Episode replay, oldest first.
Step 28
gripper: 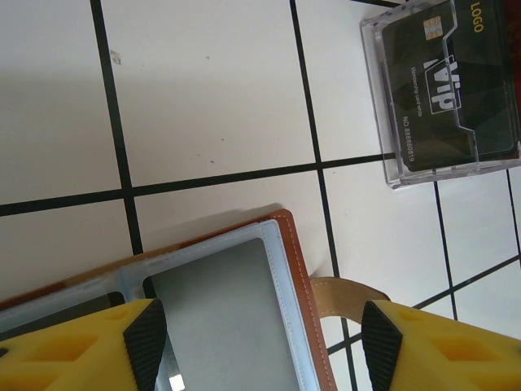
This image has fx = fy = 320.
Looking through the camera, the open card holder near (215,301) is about thirteen centimetres away.
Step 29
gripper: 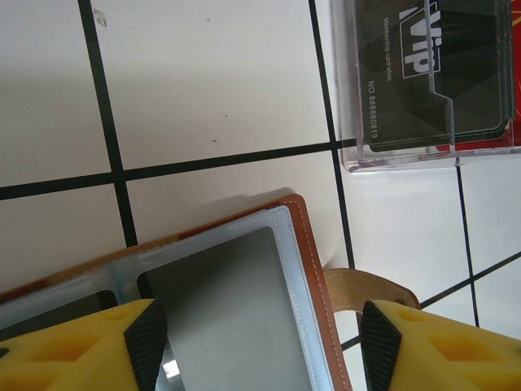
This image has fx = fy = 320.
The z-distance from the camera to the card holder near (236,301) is twelve centimetres.
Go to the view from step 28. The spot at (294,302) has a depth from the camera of fifteen centimetres.
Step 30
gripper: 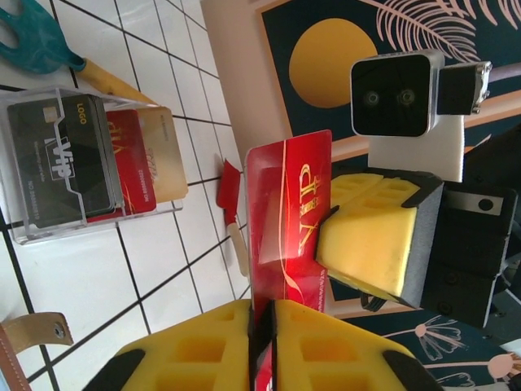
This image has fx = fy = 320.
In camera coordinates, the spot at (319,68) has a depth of sixty-seven centimetres.
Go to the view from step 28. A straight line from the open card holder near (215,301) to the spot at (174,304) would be two centimetres long.
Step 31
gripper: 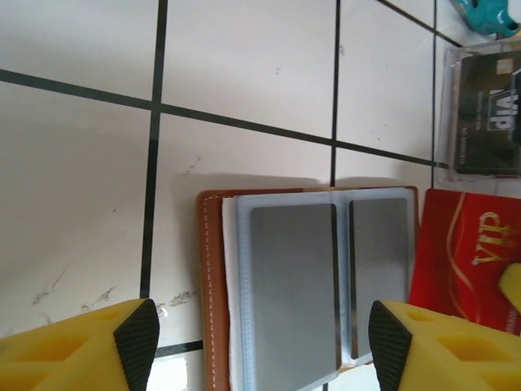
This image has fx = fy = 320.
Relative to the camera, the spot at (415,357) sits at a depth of seven centimetres.
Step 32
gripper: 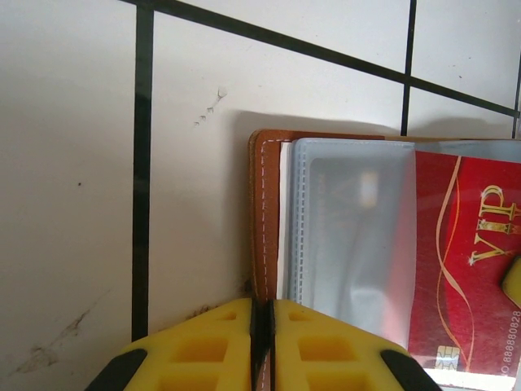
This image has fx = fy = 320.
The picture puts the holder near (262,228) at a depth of nine centimetres.
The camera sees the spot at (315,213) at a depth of nine centimetres.
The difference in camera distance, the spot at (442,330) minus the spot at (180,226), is four centimetres.
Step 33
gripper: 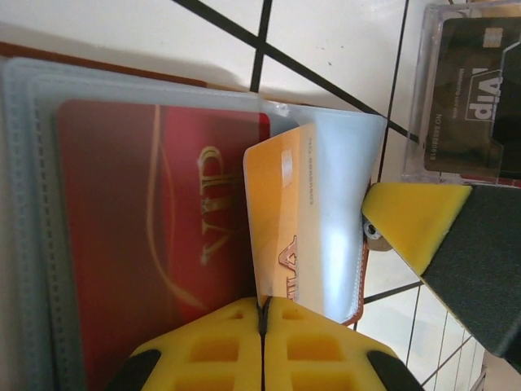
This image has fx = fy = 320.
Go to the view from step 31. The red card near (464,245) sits eighteen centimetres from the camera.
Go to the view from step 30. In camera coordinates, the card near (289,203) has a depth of nine centimetres.
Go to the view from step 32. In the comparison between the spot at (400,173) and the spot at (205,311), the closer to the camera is the spot at (205,311).
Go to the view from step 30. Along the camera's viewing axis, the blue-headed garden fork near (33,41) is twenty-six centimetres out.
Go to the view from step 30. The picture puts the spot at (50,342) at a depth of twenty centimetres.
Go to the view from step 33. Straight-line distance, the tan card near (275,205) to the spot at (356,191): six centimetres.
